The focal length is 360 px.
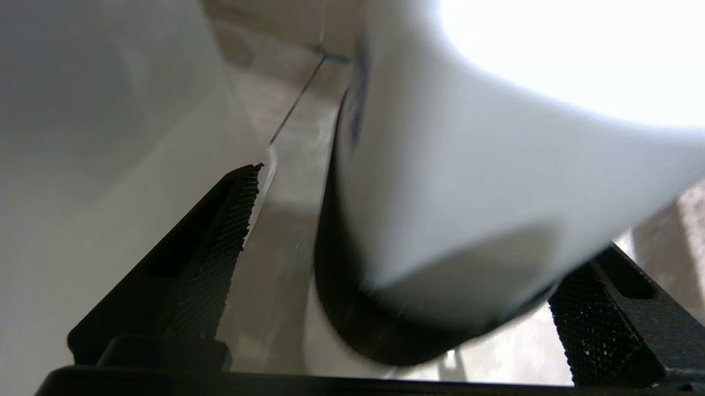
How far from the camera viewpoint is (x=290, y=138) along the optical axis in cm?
33.1

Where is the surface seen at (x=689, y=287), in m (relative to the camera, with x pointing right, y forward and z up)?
(0.228, 0.234, -0.060)

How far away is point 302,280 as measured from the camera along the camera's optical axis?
0.248m

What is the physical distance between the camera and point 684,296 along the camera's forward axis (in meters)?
0.236

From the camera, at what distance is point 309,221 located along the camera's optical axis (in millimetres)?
283

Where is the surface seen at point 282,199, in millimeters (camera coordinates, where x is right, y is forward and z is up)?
(-57, 287, 0)

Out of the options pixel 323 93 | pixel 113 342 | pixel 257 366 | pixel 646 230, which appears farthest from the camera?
pixel 323 93

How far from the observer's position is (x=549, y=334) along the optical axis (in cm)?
23.4

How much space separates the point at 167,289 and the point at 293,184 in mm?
231

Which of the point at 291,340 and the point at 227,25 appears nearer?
the point at 291,340

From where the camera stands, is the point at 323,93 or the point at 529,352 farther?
the point at 323,93

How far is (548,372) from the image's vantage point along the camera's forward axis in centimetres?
22.0

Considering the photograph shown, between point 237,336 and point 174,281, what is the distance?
0.532 ft

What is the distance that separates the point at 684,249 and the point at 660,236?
0.024m

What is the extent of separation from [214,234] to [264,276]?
0.161 meters

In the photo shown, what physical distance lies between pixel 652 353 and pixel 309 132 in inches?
12.09

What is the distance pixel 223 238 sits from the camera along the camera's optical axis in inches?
3.70

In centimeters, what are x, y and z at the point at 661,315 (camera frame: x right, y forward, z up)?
(6.5, 7.2, -2.4)

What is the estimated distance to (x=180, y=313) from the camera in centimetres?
7.1

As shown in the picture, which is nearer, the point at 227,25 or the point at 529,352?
the point at 529,352

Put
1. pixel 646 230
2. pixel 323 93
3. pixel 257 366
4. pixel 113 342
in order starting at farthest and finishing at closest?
pixel 323 93 → pixel 646 230 → pixel 257 366 → pixel 113 342

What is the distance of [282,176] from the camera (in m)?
0.303

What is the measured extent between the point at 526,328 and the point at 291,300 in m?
0.159
